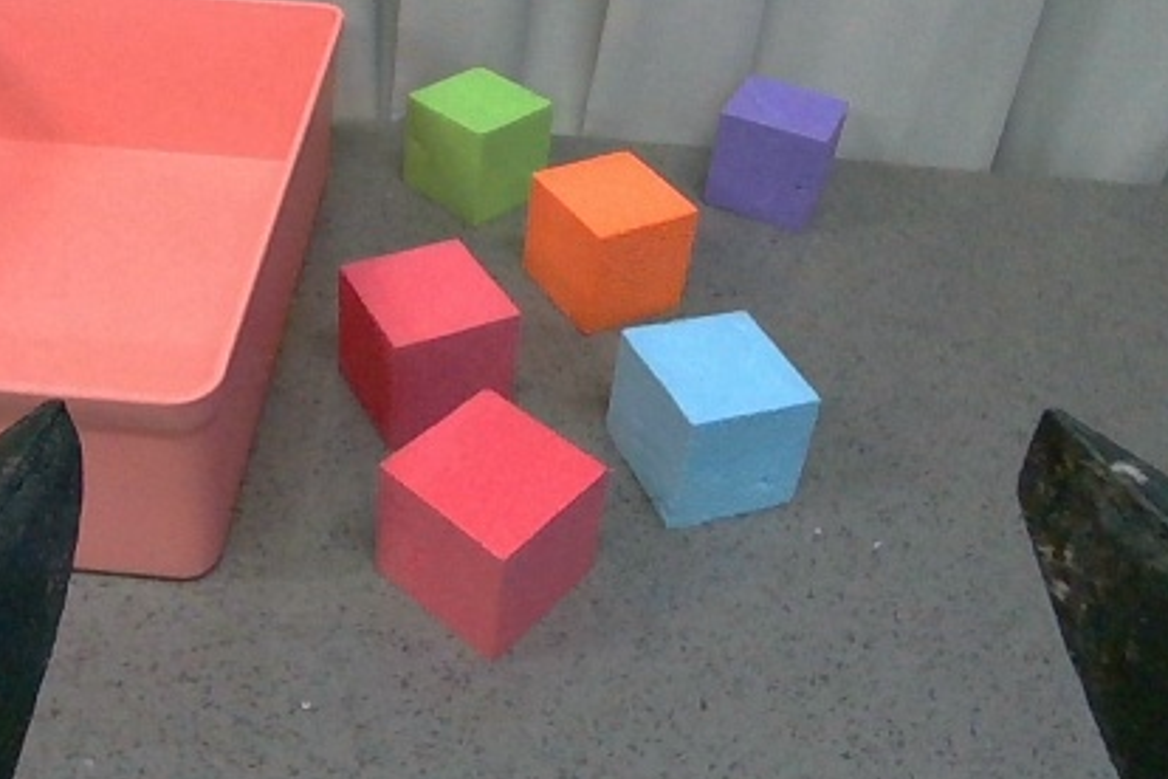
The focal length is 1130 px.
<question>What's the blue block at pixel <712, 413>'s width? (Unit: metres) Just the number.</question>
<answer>0.087</answer>
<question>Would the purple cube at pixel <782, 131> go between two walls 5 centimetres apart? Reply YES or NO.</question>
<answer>NO.</answer>
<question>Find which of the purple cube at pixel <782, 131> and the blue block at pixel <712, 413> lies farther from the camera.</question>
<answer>purple cube</answer>
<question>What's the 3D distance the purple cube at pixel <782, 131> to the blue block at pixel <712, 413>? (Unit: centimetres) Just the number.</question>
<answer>24.7</answer>
